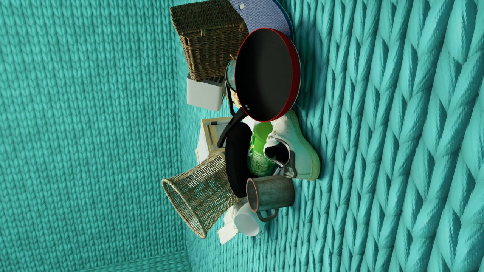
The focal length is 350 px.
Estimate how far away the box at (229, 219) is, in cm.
125.0
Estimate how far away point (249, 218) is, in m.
1.067
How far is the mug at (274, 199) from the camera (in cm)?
91.3
